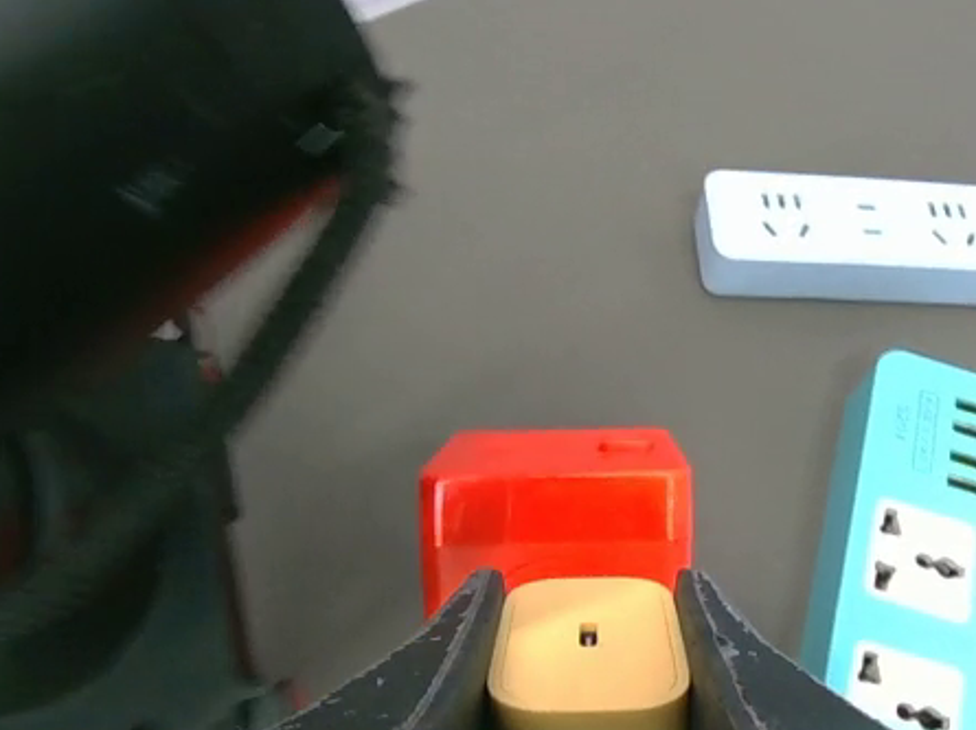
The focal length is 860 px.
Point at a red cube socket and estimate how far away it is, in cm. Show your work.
Pixel: (580, 503)
Opposite edges: (423, 525), (692, 517)
Size in the image = sqrt((692 - 423)^2 + (525 - 517)^2) = 269 px
Physical size: about 4.9 cm
Depth = focal length * physical size / size in the image = 860 * 4.9 / 269 = 15.7 cm
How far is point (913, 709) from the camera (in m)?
0.249
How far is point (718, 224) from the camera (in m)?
0.324
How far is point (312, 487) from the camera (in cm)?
28.4
